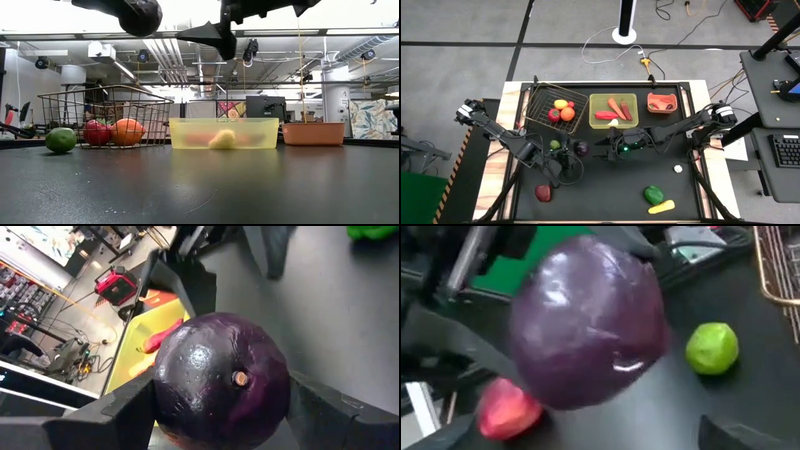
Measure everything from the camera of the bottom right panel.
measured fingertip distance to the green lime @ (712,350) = 26.4 centimetres
